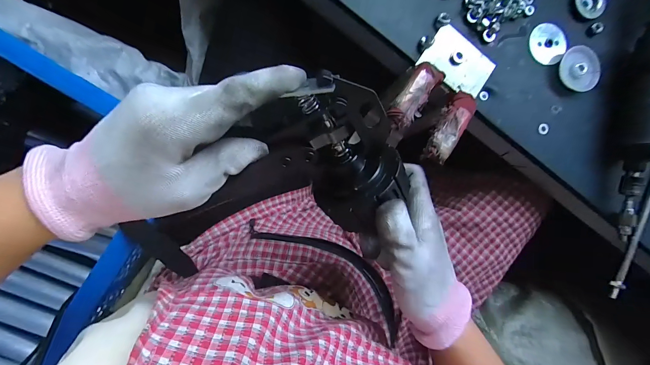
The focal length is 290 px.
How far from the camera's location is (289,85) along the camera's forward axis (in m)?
0.17

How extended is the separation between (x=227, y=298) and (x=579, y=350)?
56.3 centimetres

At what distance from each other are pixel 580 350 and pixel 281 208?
0.52 m

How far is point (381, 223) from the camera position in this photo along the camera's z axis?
0.18 metres

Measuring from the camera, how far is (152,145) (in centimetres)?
14.4

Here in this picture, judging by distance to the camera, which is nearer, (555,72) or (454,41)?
(454,41)

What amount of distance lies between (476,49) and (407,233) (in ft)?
0.80

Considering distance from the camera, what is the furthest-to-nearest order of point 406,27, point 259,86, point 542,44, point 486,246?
point 486,246, point 542,44, point 406,27, point 259,86

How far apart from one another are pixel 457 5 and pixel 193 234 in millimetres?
399

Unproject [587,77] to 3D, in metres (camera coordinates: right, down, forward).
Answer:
(0.301, -0.120, 0.335)

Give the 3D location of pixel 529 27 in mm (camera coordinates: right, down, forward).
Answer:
(232, -176, 331)

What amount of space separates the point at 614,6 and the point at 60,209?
55.9cm

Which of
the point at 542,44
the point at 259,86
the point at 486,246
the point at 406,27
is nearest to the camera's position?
the point at 259,86

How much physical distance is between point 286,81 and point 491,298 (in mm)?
524

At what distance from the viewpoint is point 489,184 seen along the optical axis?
398mm

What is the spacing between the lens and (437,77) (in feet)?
0.91

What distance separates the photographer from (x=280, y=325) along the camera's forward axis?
0.20 m

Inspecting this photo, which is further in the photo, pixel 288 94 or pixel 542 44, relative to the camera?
pixel 542 44

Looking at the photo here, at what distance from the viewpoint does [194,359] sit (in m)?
0.15

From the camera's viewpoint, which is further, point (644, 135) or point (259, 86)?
point (644, 135)

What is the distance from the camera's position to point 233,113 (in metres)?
0.16

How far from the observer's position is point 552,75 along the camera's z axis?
0.34 meters

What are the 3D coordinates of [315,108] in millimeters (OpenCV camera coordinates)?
(-6, -45, 175)
